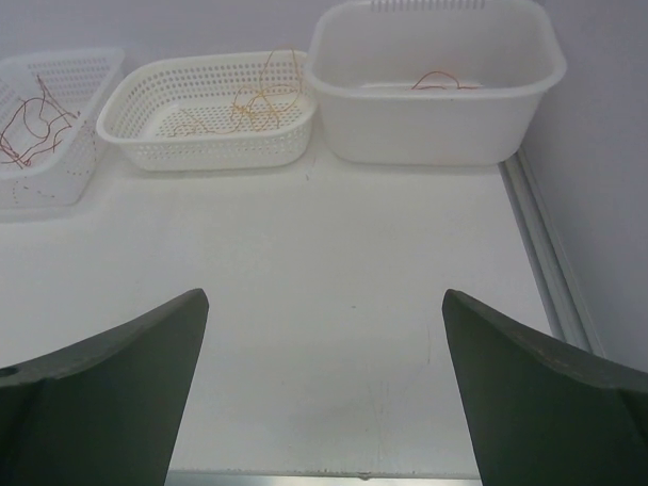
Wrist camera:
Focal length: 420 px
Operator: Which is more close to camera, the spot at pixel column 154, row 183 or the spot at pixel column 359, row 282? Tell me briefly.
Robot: Should be the spot at pixel column 359, row 282.
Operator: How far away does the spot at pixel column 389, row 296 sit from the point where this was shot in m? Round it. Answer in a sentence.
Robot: It's about 0.51 meters away.
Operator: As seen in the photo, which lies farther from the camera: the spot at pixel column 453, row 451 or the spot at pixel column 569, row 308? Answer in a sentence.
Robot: The spot at pixel column 569, row 308 is farther.
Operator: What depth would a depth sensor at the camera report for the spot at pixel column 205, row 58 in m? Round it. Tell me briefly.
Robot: Depth: 0.76 meters.
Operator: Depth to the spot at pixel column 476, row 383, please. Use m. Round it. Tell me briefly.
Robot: Estimated at 0.11 meters.
